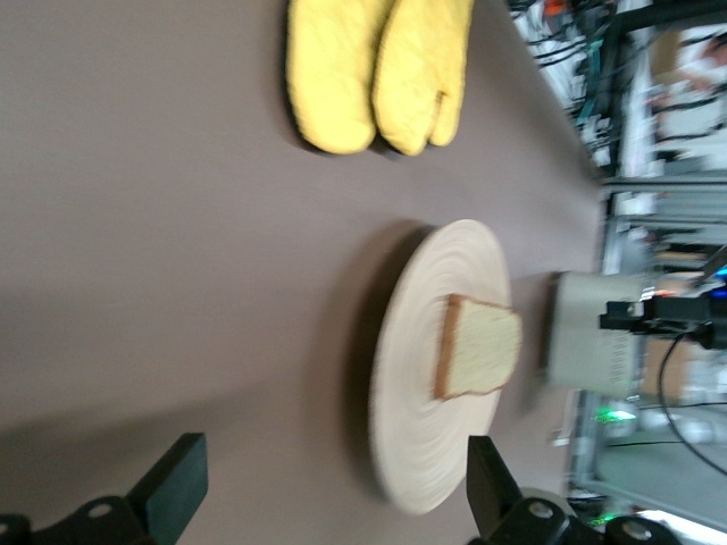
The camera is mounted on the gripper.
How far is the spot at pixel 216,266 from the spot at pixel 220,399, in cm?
8.0

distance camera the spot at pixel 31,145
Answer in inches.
6.8

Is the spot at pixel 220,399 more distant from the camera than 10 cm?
Yes.

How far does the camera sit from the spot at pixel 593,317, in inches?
34.4

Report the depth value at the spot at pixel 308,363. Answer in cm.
32.3

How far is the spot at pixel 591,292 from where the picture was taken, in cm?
88.5

